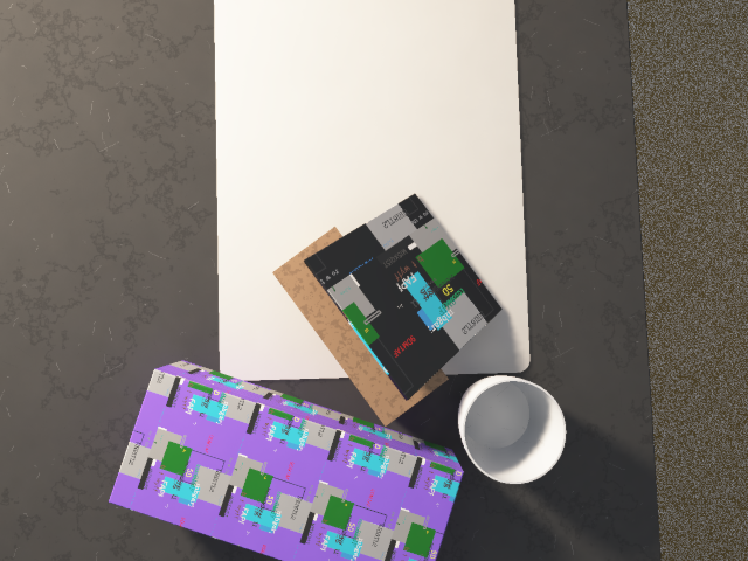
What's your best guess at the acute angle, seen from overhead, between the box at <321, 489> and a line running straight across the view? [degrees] 18
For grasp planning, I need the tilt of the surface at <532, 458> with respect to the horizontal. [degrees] 83
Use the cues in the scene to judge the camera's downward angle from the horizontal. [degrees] 88
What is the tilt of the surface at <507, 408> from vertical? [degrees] 90
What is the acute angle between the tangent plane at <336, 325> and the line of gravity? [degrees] 90
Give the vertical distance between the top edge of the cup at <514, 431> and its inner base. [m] 0.05
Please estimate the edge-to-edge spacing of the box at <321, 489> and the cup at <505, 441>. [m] 0.01
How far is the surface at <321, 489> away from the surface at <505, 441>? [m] 0.14
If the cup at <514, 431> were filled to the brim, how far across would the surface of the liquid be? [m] 0.07
